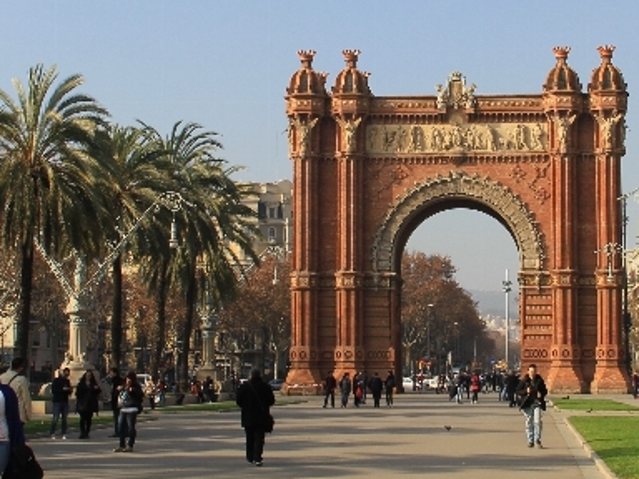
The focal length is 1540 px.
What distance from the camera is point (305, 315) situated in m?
73.8

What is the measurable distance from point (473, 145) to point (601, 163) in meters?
6.26

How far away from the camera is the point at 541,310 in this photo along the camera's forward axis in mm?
73145

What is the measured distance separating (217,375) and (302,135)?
503 inches

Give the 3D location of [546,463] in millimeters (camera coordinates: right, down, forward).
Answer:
(3731, 3677, 25193)

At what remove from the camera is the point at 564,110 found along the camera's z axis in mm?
72933

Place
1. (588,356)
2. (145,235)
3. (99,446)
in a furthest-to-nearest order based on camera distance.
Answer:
(588,356), (145,235), (99,446)

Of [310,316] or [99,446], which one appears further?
[310,316]

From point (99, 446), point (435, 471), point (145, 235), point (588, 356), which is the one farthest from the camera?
point (588, 356)

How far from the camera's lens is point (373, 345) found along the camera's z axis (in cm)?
7387

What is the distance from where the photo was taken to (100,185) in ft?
154

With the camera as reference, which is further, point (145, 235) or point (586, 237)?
point (586, 237)

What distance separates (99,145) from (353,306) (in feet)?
97.2

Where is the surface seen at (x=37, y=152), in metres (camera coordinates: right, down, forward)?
(-7.77, -2.42, 43.21)

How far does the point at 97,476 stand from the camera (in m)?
22.3

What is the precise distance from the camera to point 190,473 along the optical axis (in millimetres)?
22889

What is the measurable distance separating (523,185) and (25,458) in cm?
6216

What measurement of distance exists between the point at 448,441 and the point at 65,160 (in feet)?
53.7

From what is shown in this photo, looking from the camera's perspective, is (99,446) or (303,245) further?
(303,245)

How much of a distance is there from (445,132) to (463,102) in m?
1.70

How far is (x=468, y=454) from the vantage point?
2751 centimetres

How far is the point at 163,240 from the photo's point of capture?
2218 inches

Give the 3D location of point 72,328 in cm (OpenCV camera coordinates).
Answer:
(-757, 273, 4812)
